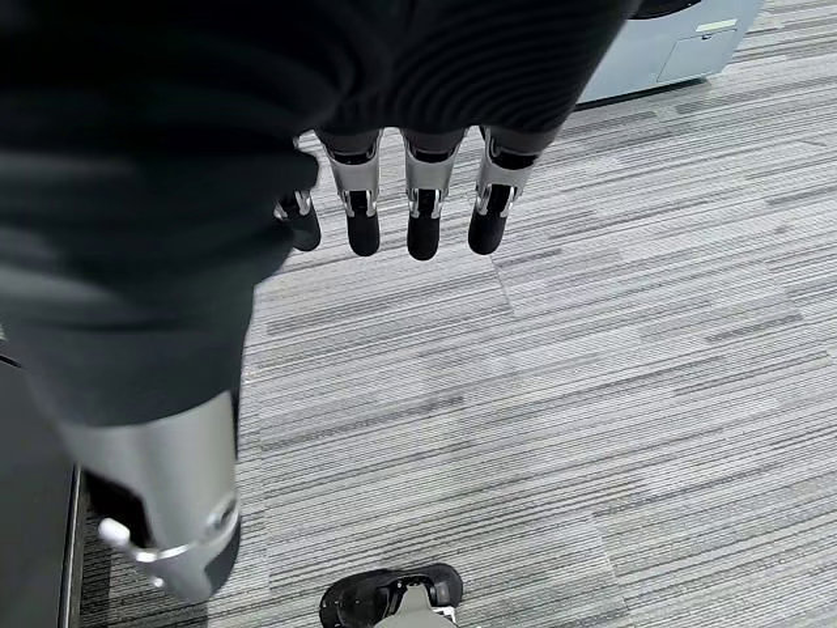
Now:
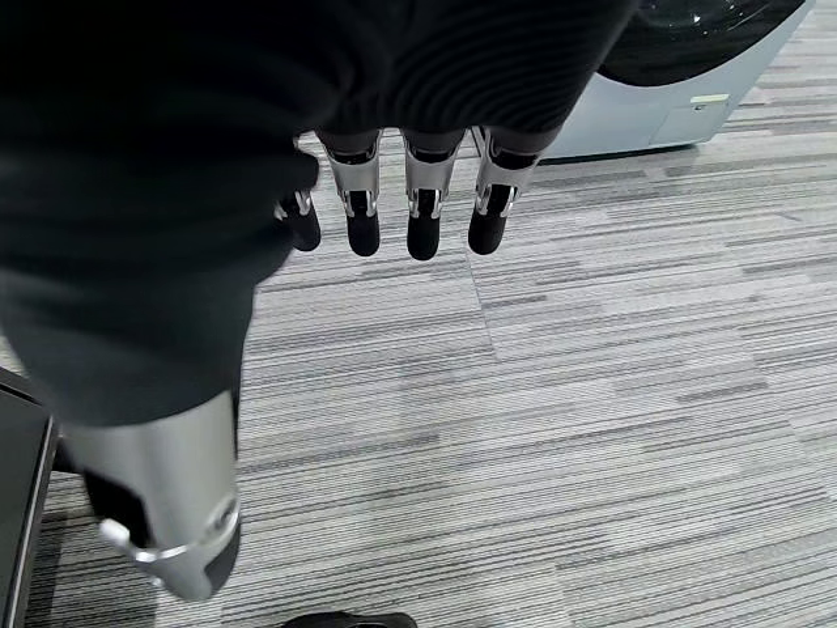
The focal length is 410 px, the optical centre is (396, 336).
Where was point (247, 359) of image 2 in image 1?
[268, 341]
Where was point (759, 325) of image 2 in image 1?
[788, 256]
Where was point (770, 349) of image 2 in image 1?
[803, 280]
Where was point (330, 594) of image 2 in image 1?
[371, 555]
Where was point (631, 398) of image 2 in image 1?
[657, 343]
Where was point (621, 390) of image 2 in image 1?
[647, 336]
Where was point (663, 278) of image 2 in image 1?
[683, 218]
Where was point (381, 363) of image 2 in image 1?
[399, 331]
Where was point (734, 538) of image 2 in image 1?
[777, 473]
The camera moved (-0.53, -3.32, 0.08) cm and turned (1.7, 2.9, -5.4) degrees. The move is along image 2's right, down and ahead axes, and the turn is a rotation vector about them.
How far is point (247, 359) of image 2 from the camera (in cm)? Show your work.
In image 1: (268, 341)
Lens distortion: small
Corrected for the turn = (268, 341) rotated by (-1.7, -2.9, 5.4) degrees = (244, 340)
Disparity in y = 340 - 359 = -19 px
Pixels from centre = 340 - 336 = 4 px
Depth = (focal length * move down - pixels from centre * move ahead) / disparity = (410 * (-3.32) - 4 * 0.08) / (-19) = (-1361.2 - 0.32) / (-19) = -1361.52 / (-19) = 71.7 cm
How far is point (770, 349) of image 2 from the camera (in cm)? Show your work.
In image 1: (803, 280)
Lens distortion: small
Corrected for the turn = (803, 280) rotated by (-1.7, -2.9, 5.4) degrees = (766, 330)
Disparity in y = 330 - 349 = -19 px
Pixels from centre = 330 - 336 = -6 px
Depth = (focal length * move down - pixels from centre * move ahead) / disparity = (410 * (-3.32) - (-6) * 0.08) / (-19) = (-1361.2 - (-0.48)) / (-19) = -1360.72 / (-19) = 71.6 cm
